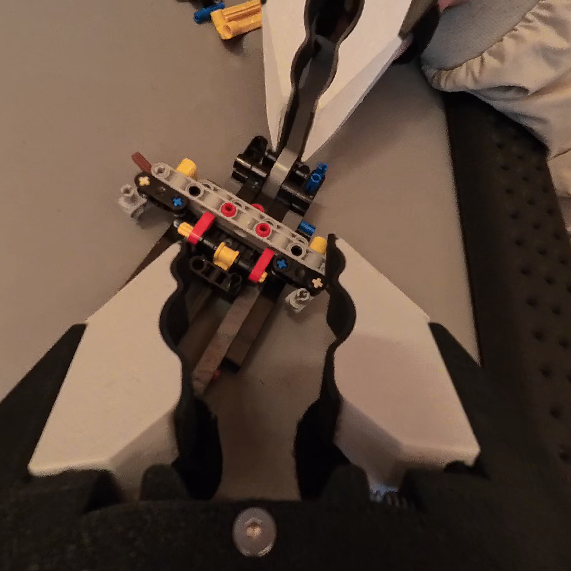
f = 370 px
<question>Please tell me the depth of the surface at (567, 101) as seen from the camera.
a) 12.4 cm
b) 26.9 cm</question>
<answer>b</answer>
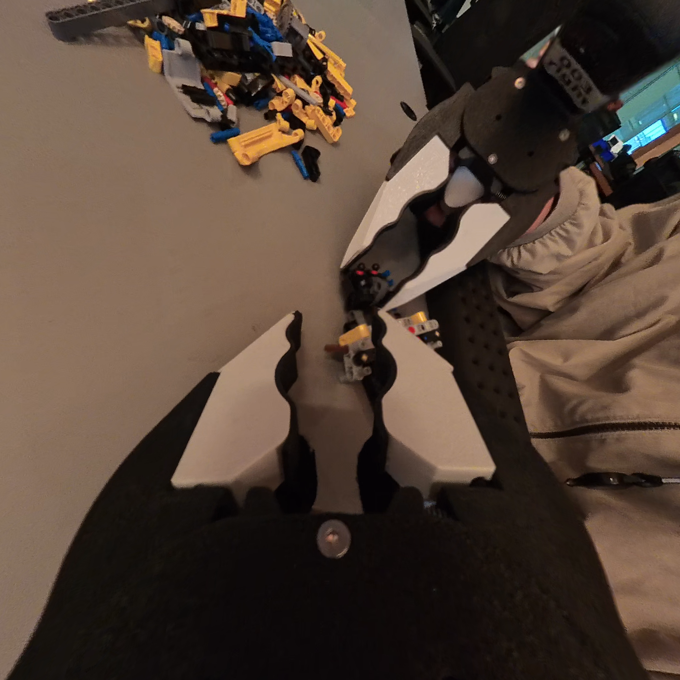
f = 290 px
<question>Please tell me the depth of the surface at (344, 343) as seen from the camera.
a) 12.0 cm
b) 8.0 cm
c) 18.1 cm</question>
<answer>c</answer>
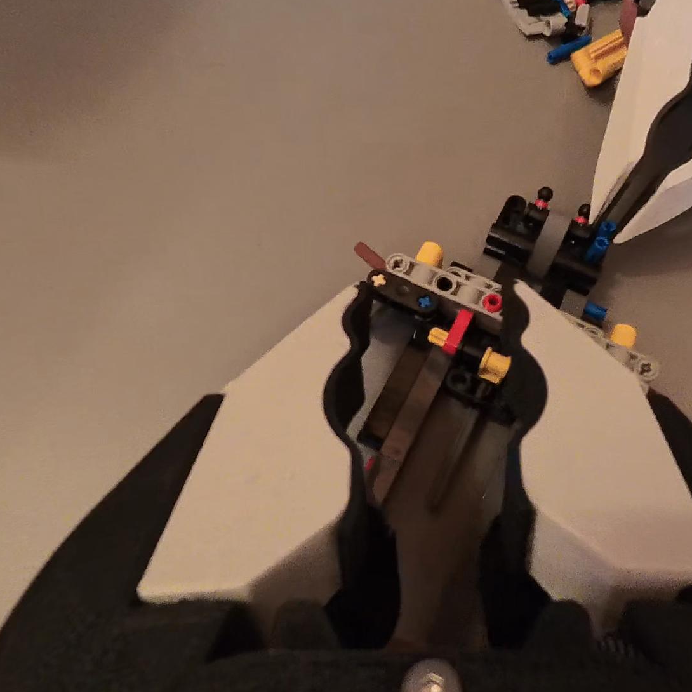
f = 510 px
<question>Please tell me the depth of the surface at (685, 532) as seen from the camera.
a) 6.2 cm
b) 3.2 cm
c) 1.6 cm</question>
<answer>a</answer>
